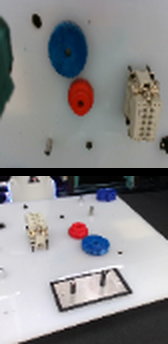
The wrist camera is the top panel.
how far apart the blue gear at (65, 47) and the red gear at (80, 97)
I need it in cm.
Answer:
Approximately 9.1 cm
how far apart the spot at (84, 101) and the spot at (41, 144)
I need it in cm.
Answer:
Approximately 18.3 cm
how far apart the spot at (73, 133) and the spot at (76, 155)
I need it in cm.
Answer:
Approximately 6.8 cm
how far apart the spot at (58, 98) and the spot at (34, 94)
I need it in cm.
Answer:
Approximately 5.2 cm
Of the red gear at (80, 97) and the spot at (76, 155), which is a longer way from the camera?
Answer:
The spot at (76, 155)
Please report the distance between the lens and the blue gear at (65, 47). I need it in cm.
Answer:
Approximately 24.8 cm
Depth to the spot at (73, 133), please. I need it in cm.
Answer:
Approximately 33.2 cm
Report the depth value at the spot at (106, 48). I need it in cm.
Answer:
Approximately 27.3 cm
